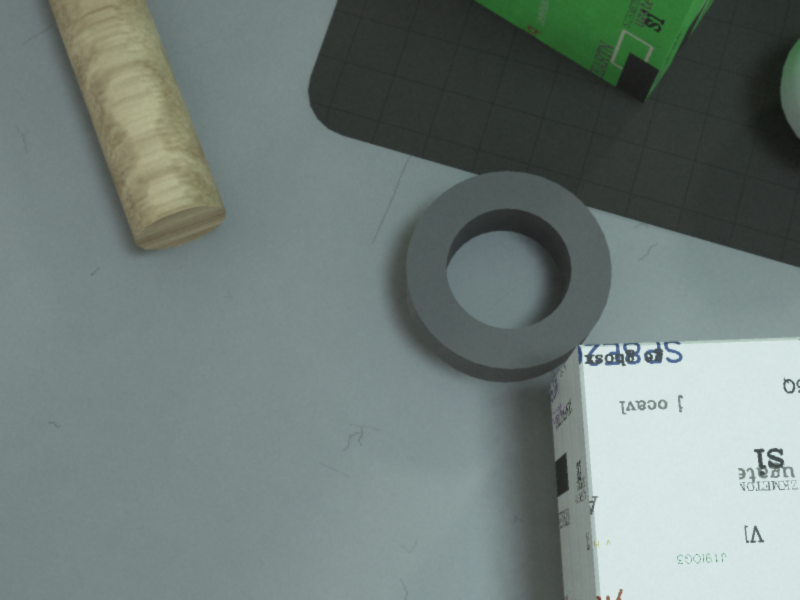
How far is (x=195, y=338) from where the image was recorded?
31.4cm

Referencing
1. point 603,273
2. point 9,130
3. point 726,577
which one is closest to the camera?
point 726,577

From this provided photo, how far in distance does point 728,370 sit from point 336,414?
0.342 ft

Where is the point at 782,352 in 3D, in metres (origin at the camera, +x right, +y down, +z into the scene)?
(0.084, 0.012, 0.258)

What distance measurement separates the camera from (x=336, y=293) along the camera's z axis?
0.317 meters

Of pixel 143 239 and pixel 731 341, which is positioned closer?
pixel 731 341

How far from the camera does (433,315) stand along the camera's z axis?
0.971 feet

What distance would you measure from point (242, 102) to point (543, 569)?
0.500 ft

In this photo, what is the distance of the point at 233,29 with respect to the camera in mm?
337

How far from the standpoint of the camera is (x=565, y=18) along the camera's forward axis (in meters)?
0.315

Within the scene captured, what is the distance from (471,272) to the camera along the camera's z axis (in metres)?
0.319

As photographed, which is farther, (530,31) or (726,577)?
(530,31)

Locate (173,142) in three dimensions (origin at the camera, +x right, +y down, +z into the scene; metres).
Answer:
(-0.059, -0.041, 0.303)

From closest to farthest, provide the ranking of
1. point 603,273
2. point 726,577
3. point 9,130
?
point 726,577, point 603,273, point 9,130

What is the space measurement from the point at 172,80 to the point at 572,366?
13.3cm

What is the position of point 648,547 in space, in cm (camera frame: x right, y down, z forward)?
(5.3, 5.2, 24.8)

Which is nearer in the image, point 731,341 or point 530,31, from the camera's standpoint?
point 731,341

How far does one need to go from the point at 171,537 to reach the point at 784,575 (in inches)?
5.92

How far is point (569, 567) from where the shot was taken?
0.285 meters

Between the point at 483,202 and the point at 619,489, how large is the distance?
88 millimetres

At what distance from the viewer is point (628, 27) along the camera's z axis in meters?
0.299

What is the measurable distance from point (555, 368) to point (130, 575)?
0.123 metres

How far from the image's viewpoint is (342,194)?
324 mm
